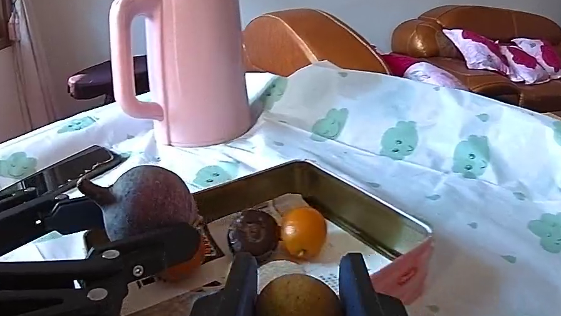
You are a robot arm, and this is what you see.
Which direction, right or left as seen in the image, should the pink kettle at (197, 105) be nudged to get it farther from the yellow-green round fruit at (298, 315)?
left
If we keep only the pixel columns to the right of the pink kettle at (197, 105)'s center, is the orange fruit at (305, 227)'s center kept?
yes
